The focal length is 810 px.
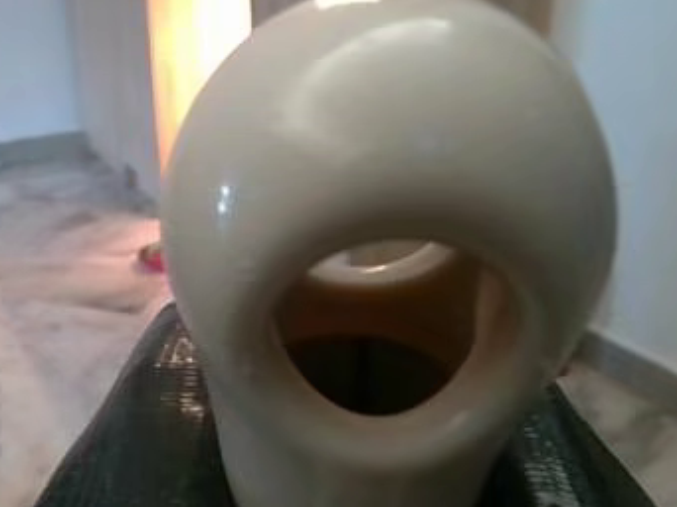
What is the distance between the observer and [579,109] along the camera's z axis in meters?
0.064

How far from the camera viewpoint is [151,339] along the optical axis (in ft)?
0.242

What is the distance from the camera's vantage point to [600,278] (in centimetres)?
6.4

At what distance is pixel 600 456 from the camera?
7.2 centimetres

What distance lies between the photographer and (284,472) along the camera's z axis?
5.7 cm

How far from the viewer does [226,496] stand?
0.064 meters

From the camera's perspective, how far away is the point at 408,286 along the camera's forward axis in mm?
64
